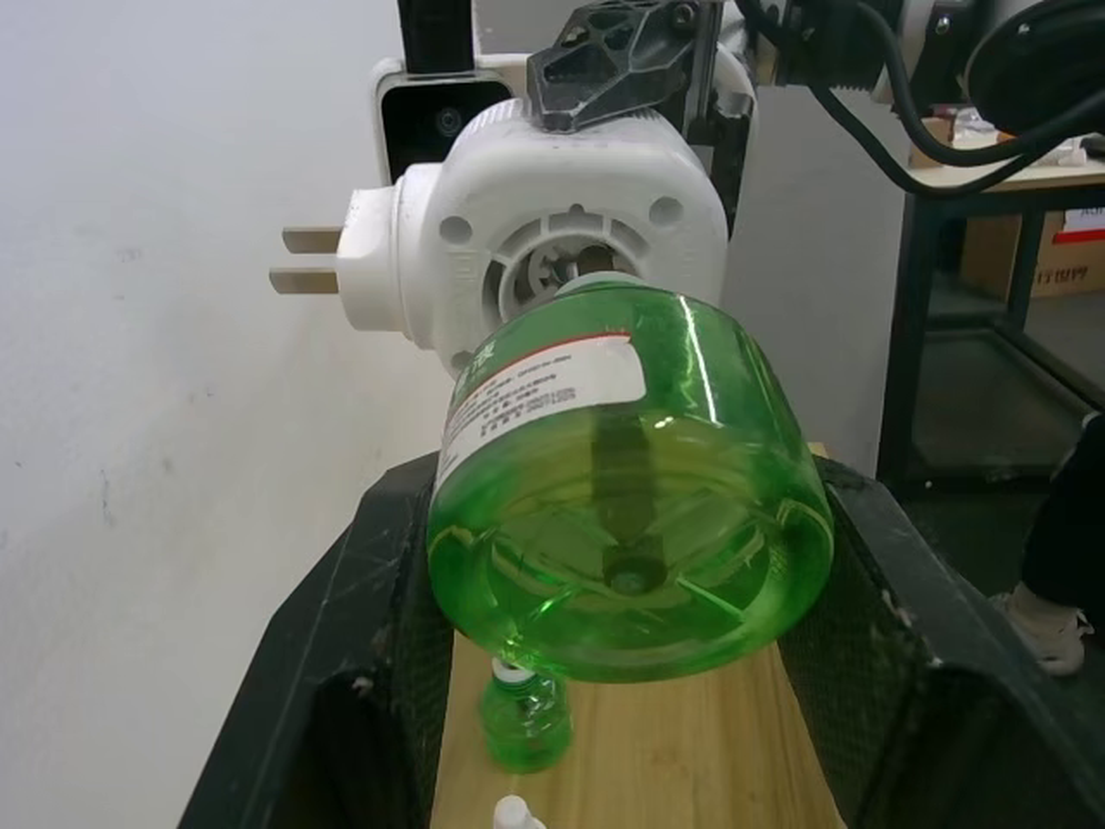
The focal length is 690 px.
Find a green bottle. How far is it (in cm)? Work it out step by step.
Position in the image: (631, 522)
Edge pixels: (437, 481), (819, 481)
Apparent span = 819 − 437 = 382 px
Real span ≈ 3.7 cm
Distance from the camera = focal length × real span / apparent span = 690 × 3.7 / 382 = 6.7 cm
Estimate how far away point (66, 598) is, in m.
0.20
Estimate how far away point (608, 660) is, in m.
0.08
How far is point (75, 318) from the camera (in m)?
0.21
